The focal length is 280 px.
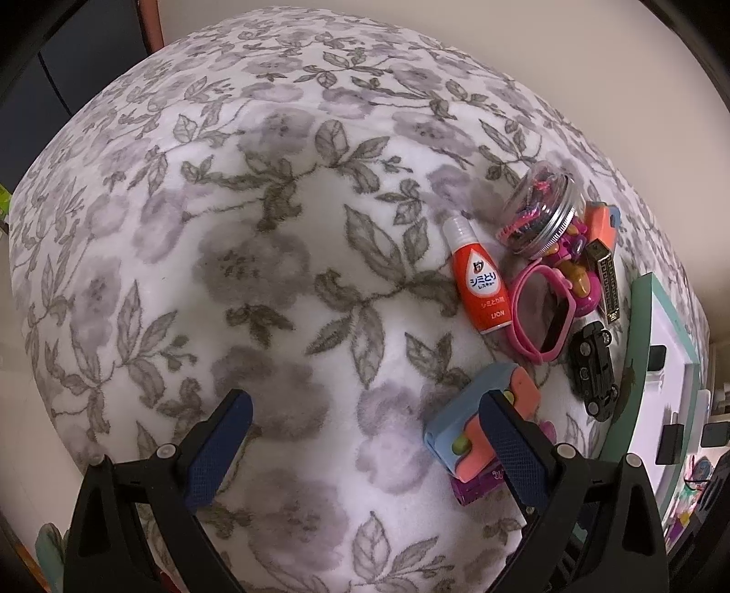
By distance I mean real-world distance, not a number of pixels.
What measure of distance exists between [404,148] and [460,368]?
0.559ft

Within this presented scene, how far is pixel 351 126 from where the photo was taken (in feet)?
0.64

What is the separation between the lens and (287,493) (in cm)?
12.8

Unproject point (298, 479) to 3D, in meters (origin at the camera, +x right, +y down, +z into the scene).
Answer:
(-0.036, 0.090, 0.131)

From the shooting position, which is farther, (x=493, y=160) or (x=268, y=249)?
(x=493, y=160)

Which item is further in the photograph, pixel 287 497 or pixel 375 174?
pixel 375 174

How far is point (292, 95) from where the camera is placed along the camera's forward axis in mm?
203

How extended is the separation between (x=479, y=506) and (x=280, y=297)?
18.0cm

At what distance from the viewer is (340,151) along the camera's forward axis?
187mm

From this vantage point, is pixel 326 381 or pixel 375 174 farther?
pixel 375 174

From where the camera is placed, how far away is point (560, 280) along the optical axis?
15.3 cm

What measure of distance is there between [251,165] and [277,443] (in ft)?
0.61

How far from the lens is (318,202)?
173 mm

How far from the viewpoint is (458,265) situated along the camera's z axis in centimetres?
16.2

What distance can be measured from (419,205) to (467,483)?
18.0 cm

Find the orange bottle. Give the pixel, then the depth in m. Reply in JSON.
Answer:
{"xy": [479, 282], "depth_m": 0.154}

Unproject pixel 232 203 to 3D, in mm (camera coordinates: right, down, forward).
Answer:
(-90, -75, 166)

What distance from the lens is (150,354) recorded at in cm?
13.5
